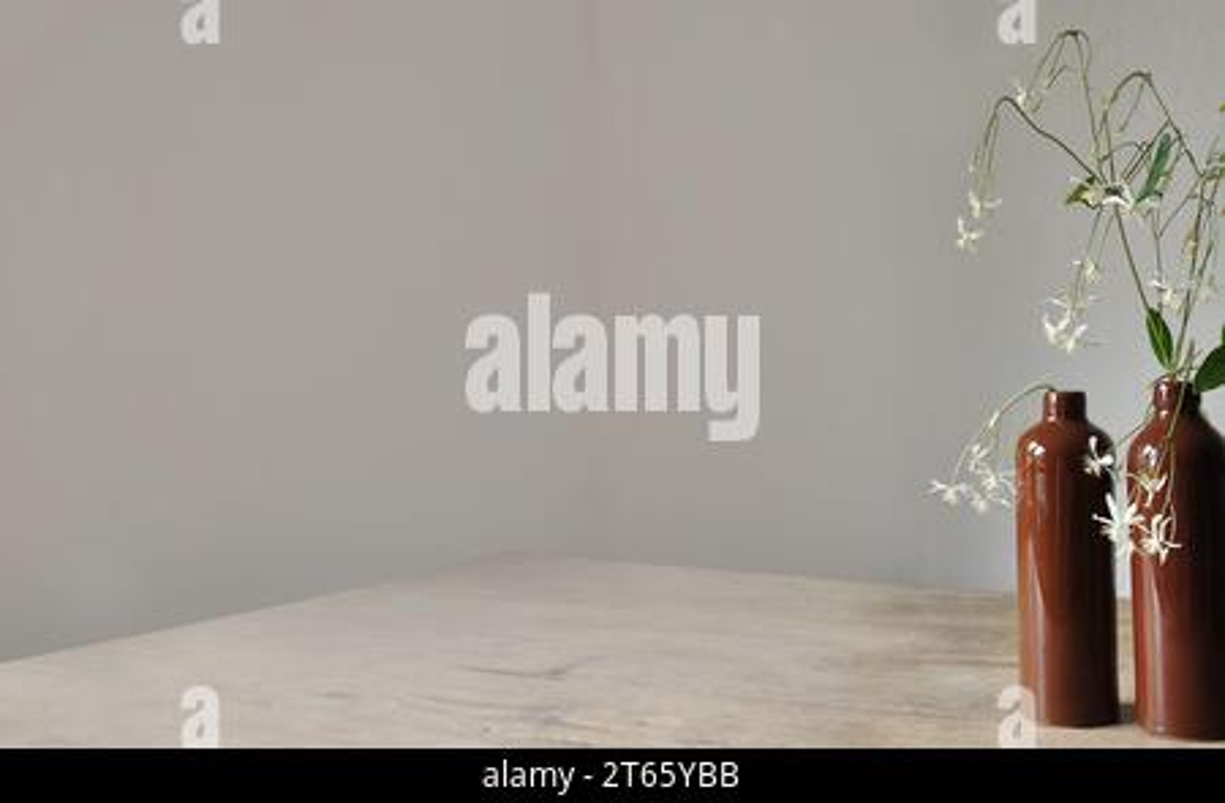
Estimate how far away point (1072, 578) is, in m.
1.104
